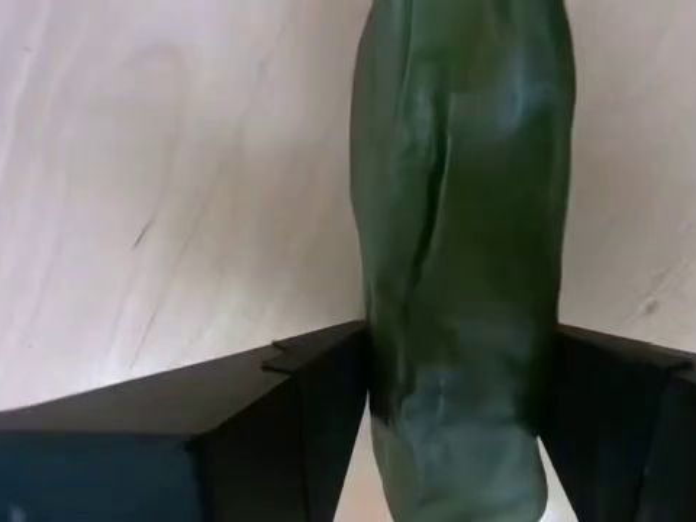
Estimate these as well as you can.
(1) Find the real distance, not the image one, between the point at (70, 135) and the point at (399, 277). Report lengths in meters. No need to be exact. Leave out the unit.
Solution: 0.06
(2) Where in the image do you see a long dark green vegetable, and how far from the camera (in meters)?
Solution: (461, 218), 0.07 m
